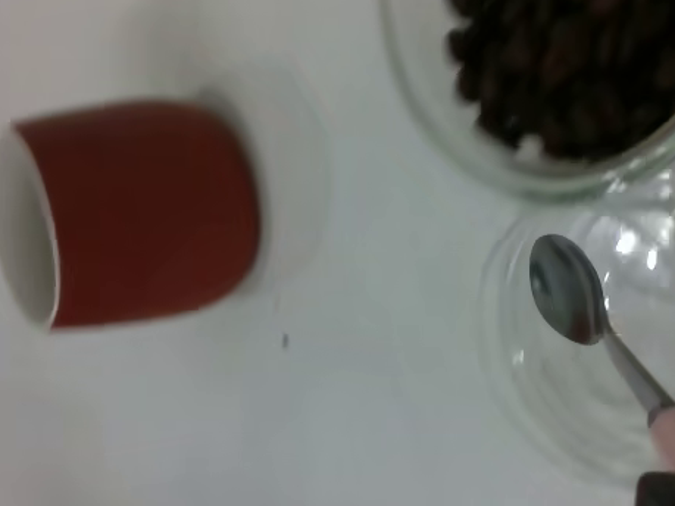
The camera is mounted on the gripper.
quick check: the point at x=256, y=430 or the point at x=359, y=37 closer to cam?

the point at x=359, y=37

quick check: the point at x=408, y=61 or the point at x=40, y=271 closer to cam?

the point at x=408, y=61

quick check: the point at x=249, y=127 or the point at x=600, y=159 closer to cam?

the point at x=600, y=159

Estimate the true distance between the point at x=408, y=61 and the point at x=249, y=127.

around 10.3 centimeters

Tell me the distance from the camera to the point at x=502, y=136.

around 17.5 centimeters

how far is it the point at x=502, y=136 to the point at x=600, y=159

around 2.5 centimeters

